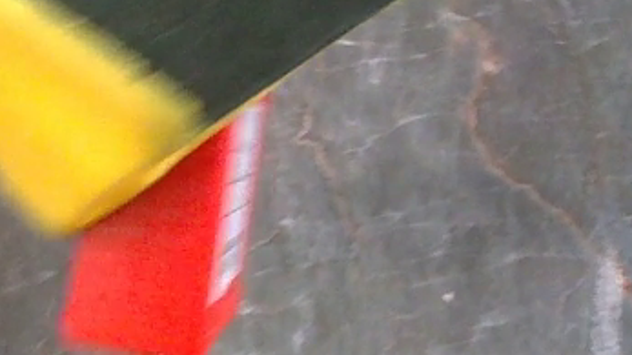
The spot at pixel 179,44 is 196 mm above the table.
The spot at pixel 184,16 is 198 mm above the table.
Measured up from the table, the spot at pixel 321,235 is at 0 mm.
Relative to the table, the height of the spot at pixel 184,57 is 195 mm.
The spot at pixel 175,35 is 196 mm above the table.
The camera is 259 mm above the table.
